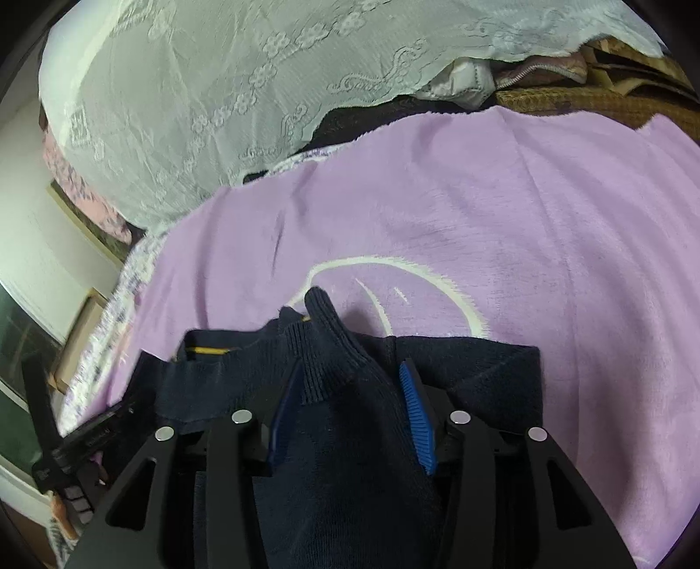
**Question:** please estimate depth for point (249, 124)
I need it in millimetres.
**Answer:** 392 millimetres

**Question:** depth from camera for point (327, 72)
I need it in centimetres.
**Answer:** 30.1 centimetres

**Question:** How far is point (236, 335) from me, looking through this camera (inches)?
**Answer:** 8.3 inches

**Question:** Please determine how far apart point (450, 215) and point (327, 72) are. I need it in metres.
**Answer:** 0.336 metres

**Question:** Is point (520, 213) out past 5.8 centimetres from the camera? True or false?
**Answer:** True

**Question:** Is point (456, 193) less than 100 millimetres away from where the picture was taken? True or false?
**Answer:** False

